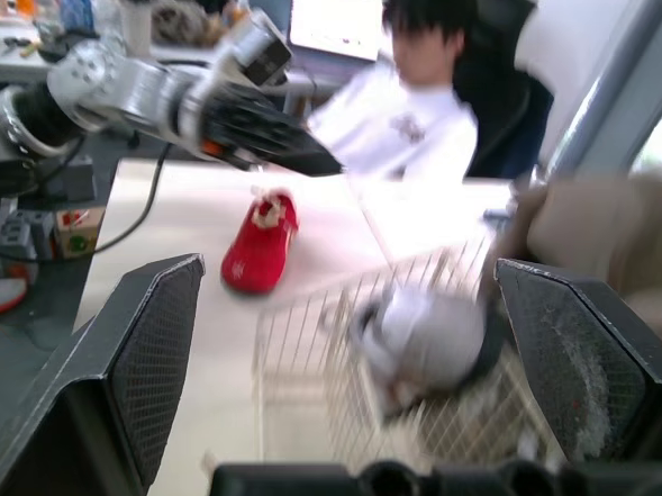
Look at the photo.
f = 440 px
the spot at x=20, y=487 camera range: 5 centimetres
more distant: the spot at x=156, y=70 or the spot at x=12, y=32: the spot at x=12, y=32
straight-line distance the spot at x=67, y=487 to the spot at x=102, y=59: 36 centimetres
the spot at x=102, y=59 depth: 34 centimetres
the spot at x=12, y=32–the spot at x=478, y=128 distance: 115 centimetres
